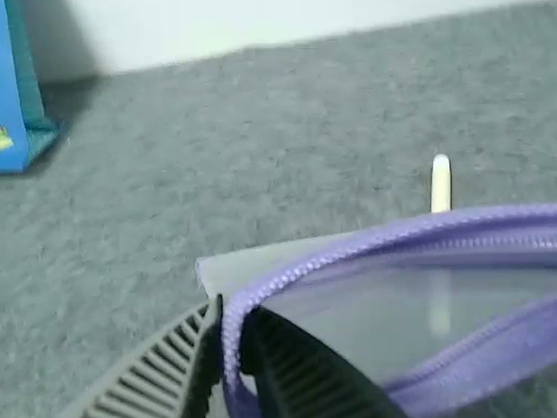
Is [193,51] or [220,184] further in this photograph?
[193,51]

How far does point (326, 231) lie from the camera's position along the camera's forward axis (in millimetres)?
339

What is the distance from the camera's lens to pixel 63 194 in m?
0.418

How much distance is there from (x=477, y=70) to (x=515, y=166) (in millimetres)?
117

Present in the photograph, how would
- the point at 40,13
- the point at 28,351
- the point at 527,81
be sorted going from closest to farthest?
1. the point at 28,351
2. the point at 527,81
3. the point at 40,13

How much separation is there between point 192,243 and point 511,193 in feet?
0.725

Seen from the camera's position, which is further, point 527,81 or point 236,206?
point 527,81

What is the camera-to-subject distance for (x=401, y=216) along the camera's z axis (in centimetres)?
33.5

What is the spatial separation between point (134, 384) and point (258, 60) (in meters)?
0.446

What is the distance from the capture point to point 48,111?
513 millimetres

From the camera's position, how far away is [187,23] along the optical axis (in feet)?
1.644

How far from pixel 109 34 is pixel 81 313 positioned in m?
0.312

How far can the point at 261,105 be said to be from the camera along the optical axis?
448mm

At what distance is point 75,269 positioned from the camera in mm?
358

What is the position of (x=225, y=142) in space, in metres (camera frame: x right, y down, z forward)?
(-0.046, -0.057, 0.423)

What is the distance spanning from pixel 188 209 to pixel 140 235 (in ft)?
0.135

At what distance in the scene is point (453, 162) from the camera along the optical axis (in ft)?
1.177

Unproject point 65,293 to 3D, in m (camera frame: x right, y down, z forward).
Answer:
(-0.152, 0.060, 0.344)

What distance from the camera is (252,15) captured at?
0.494 meters

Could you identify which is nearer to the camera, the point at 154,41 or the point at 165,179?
the point at 165,179

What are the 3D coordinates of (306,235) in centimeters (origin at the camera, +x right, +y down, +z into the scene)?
(2.0, 1.8, 34.0)

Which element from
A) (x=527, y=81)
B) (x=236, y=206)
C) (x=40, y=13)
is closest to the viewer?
(x=236, y=206)

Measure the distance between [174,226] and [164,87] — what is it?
0.193 meters
